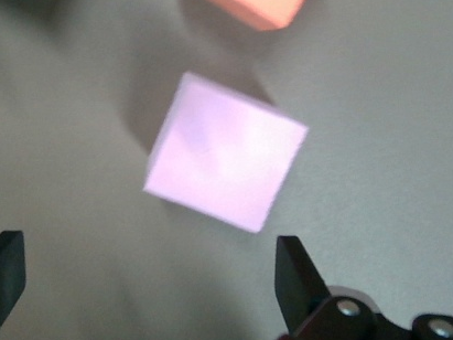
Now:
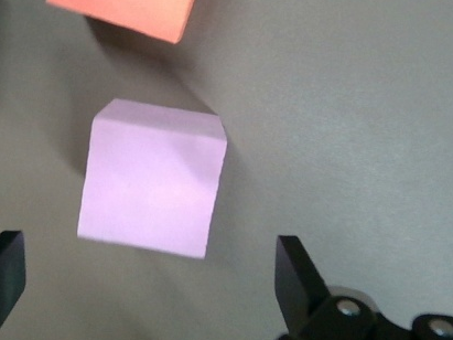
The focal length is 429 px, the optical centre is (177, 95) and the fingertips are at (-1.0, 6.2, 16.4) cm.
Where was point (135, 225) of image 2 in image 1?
[202, 190]
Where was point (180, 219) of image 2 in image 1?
[245, 192]
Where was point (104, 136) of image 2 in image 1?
[192, 99]
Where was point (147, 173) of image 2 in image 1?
[225, 143]
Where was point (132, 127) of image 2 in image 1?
[221, 97]
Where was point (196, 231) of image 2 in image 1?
[258, 206]
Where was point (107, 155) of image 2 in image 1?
[191, 117]
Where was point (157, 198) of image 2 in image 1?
[229, 168]
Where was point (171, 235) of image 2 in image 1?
[234, 206]
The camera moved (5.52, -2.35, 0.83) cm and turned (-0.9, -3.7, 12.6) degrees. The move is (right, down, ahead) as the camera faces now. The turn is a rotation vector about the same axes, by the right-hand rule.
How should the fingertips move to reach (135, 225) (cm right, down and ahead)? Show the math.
In image 1: (202, 190)
Lens distortion: small
Corrected for the turn = (202, 190) rotated by (0.9, 3.7, -12.6) degrees = (249, 173)
Shift in x = 249 - 135 = 114 px
Pixels from centre = 249 - 177 = 72 px
Depth = (focal length * move right - pixels from centre * move ahead) / shift = (429 * 5.52 - 72 * 0.83) / 114 = (2368.08 - 59.76) / 114 = 2308.32 / 114 = 20.2 cm
Right of the camera = (x - centre x) * depth / focal length = (135 - 177) * 20.2 / 429 = -2.0 cm
Down from the camera = (y - centre y) * depth / focal length = (225 - 95) * 20.2 / 429 = 6.1 cm
From the fingertips = (right, down, depth) - fingertips = (-2.0, 6.1, 20.2) - (-1.0, 6.2, 16.4) = (-1.0, -0.1, 3.8) cm
Between the fingers? no
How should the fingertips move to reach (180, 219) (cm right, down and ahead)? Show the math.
In image 1: (245, 192)
Lens distortion: small
Corrected for the turn = (245, 192) rotated by (0.9, 3.7, -12.6) degrees = (292, 166)
Shift in x = 292 - 180 = 112 px
Pixels from centre = 292 - 177 = 115 px
Depth = (focal length * move right - pixels from centre * move ahead) / shift = (429 * 5.52 - 115 * 0.83) / 112 = (2368.08 - 95.45) / 112 = 2272.63 / 112 = 20.3 cm
Right of the camera = (x - centre x) * depth / focal length = (180 - 177) * 20.3 / 429 = 0.1 cm
Down from the camera = (y - centre y) * depth / focal length = (219 - 95) * 20.3 / 429 = 5.9 cm
From the fingertips = (right, down, depth) - fingertips = (0.1, 5.9, 20.3) - (-1.0, 6.2, 16.4) = (1.1, -0.3, 3.9) cm
Between the fingers? no
